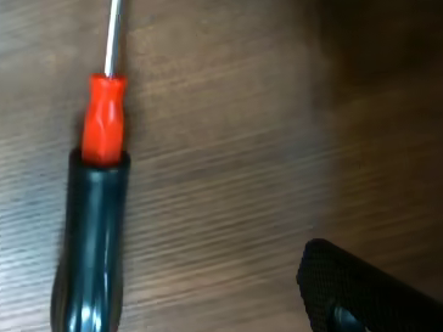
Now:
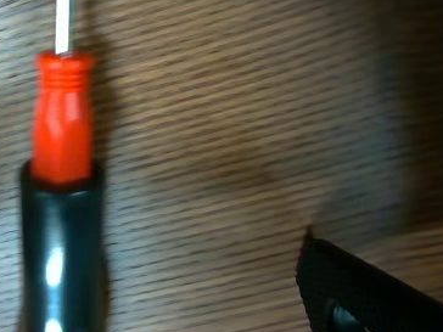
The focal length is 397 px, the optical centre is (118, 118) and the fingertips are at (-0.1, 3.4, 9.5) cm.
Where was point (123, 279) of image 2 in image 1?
[134, 243]
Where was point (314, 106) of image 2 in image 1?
[271, 113]
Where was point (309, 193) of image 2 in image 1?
[269, 175]
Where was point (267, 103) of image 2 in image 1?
[238, 112]
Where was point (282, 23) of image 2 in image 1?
[249, 59]
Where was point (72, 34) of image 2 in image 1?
[113, 60]
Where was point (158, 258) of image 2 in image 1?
[160, 225]
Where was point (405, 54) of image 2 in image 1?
[327, 79]
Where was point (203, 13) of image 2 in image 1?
[198, 50]
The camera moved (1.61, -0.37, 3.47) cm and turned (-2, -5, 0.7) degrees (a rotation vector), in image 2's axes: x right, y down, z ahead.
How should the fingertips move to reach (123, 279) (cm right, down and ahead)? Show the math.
In image 1: (134, 243)
Lens distortion: small
Corrected for the turn = (134, 243) rotated by (2, 5, -0.7) degrees = (170, 228)
Parallax in y = 228 - 279 = -51 px
Pixels from centre = 228 - 118 = 110 px
Depth = (focal length * move down - pixels from centre * move ahead) / parallax = (397 * (-0.37) - 110 * 3.47) / (-51) = (-146.89 - 381.7) / (-51) = -528.59 / (-51) = 10.4 cm
Right of the camera = (x - centre x) * depth / focal length = (123 - 118) * 10.4 / 397 = 0.1 cm
Down from the camera = (y - centre y) * depth / focal length = (279 - 118) * 10.4 / 397 = 4.2 cm
Offset = (right, down, depth) - fingertips = (0.1, 4.2, 10.4) - (-0.1, 3.4, 9.5) = (0.2, 0.8, 0.9) cm
Between the fingers? maybe
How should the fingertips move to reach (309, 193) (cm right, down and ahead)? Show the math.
In image 1: (269, 175)
Lens distortion: small
Corrected for the turn = (269, 175) rotated by (2, 5, -0.7) degrees = (310, 161)
Parallax in y = 161 - 193 = -32 px
Pixels from centre = 161 - 118 = 43 px
Depth = (focal length * move down - pixels from centre * move ahead) / parallax = (397 * (-0.37) - 43 * 3.47) / (-32) = (-146.89 - 149.21) / (-32) = -296.1 / (-32) = 9.3 cm
Right of the camera = (x - centre x) * depth / focal length = (309 - 118) * 9.3 / 397 = 4.5 cm
Down from the camera = (y - centre y) * depth / focal length = (193 - 118) * 9.3 / 397 = 1.8 cm
Offset = (right, down, depth) - fingertips = (4.5, 1.8, 9.3) - (-0.1, 3.4, 9.5) = (4.6, -1.6, -0.2) cm
Between the fingers? maybe
